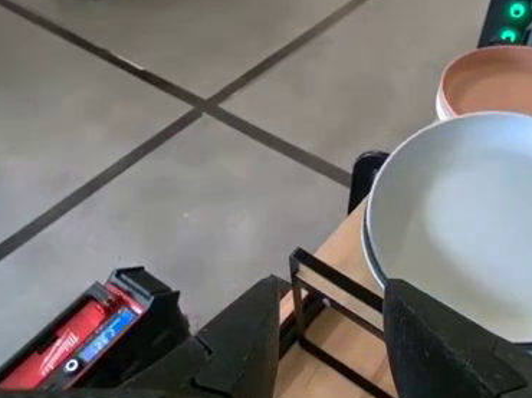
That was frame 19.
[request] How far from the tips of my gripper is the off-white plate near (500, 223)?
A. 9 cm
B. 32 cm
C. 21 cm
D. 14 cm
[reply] B
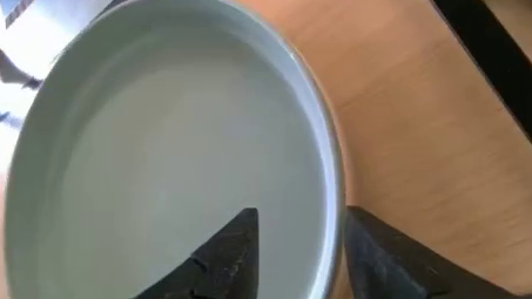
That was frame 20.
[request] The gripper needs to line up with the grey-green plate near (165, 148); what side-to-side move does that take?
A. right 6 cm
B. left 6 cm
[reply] B
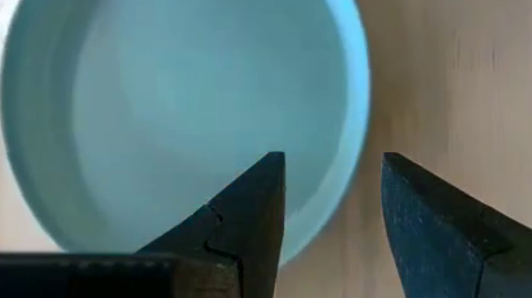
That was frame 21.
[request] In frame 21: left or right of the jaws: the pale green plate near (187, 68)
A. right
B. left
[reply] B
